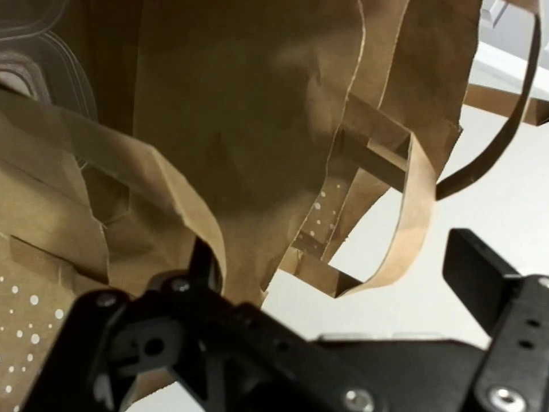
- Give the depth of the point at (x=536, y=284) relative to the camera. Round it.
- 0.12 meters.
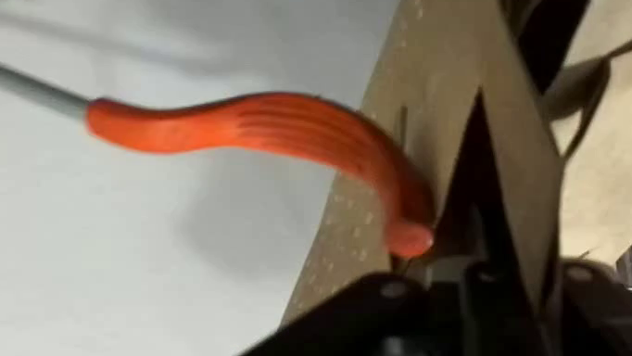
- Give the depth of the point at (x=196, y=215) relative to the camera. Round it.
- 0.69 meters.
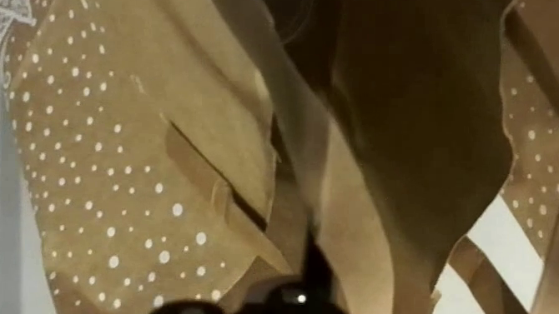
- Give the depth of the point at (x=39, y=189) relative to the camera. Round it.
- 0.34 meters.
